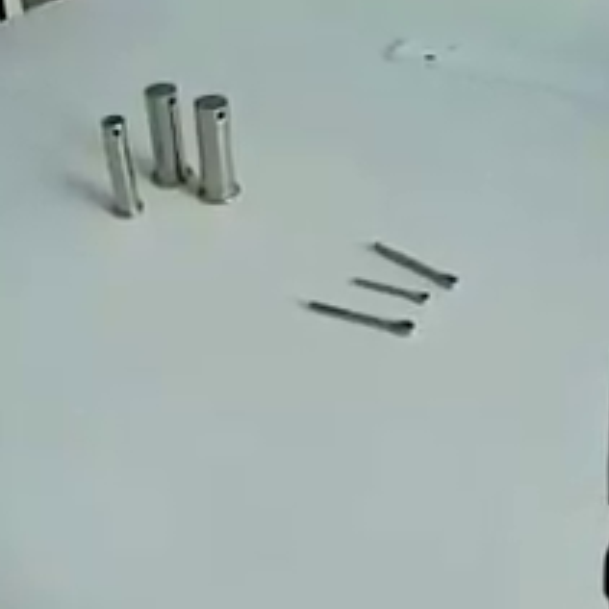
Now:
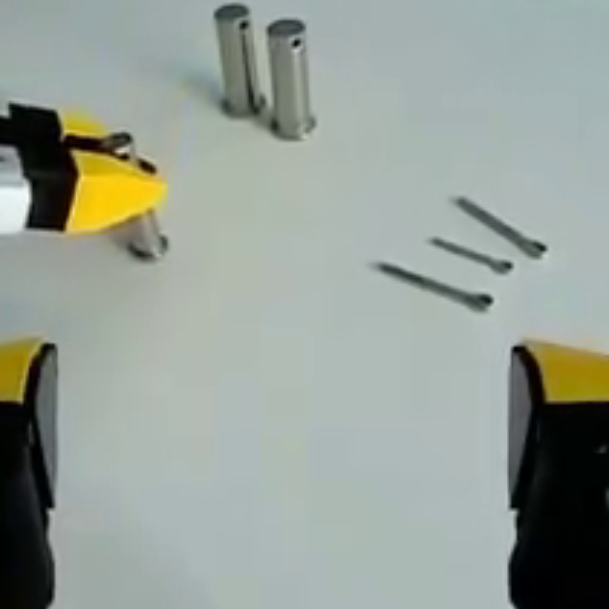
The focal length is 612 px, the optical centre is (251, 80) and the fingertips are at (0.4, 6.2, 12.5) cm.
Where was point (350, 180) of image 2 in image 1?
[274, 236]
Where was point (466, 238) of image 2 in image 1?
[384, 276]
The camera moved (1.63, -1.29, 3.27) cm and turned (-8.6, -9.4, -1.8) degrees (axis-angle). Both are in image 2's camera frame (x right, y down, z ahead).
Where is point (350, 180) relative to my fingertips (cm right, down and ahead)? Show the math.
Match in image 1: (274, 236)
Lens distortion: too large to triangulate
Depth ≈ 30.5 cm
Right of the camera ≈ 5.1 cm
Down from the camera ≈ 5.1 cm
From the fingertips = (right, down, depth) - fingertips = (5.1, 5.1, 30.5) - (0.4, 6.2, 12.5) = (4.7, -1.1, 18.0) cm
Between the fingers? no
